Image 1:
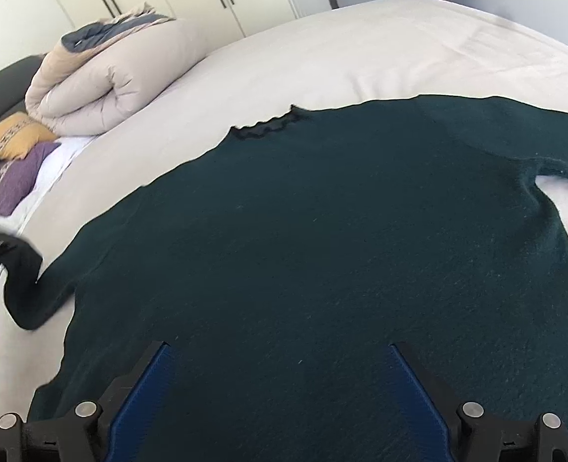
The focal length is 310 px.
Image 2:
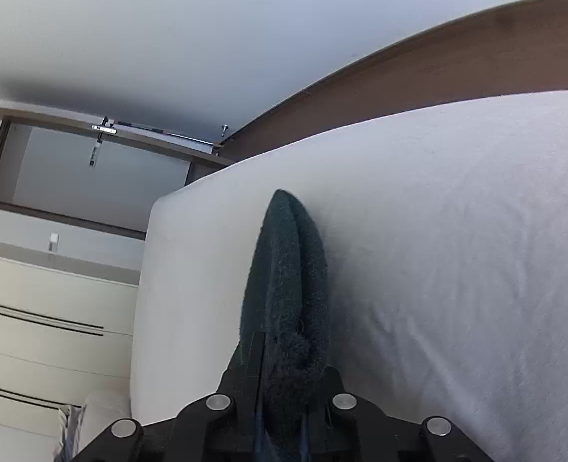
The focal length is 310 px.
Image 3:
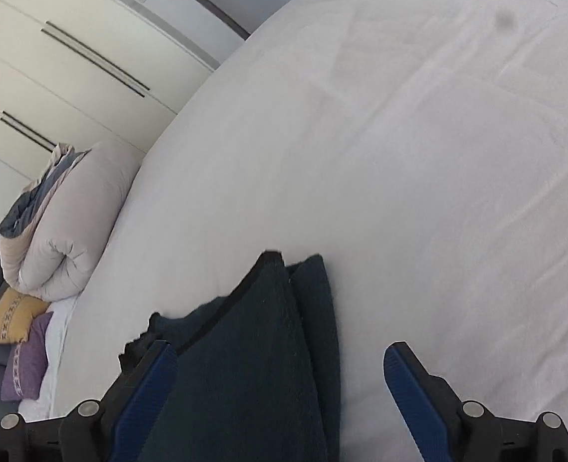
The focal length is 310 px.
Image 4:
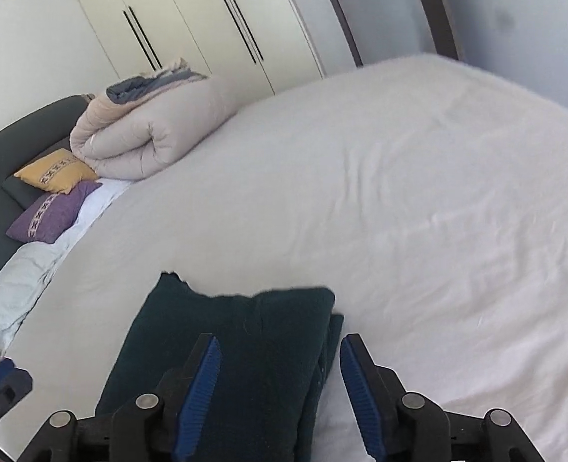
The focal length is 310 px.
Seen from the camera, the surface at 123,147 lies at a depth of 1271mm.
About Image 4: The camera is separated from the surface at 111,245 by 805mm.
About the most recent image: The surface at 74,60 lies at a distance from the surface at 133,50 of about 600mm.
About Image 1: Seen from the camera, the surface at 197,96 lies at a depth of 909mm.
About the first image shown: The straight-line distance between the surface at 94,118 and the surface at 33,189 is 453mm.
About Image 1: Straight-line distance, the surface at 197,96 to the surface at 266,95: 371mm.
